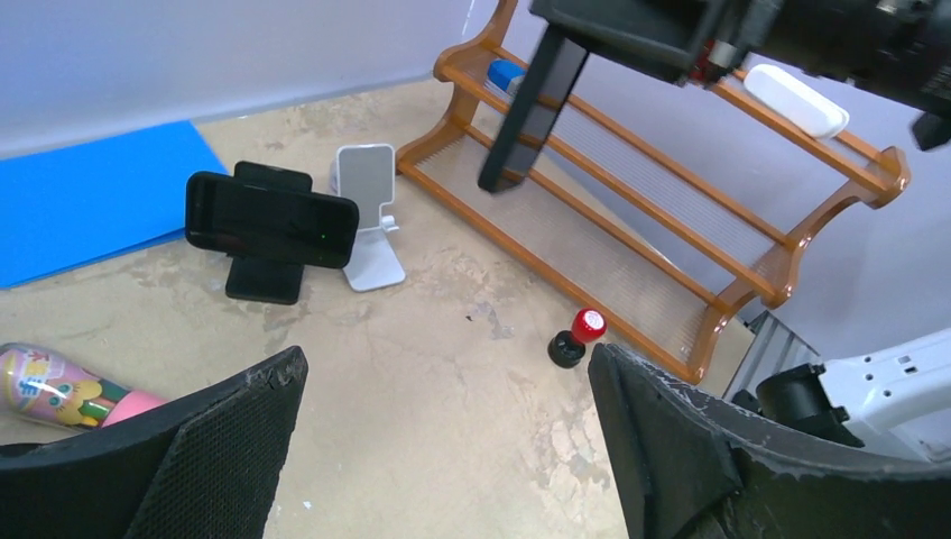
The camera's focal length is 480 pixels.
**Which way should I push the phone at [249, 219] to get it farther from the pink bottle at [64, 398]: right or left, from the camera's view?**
Right

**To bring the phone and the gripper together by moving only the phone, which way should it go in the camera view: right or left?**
Right

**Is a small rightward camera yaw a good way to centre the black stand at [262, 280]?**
No

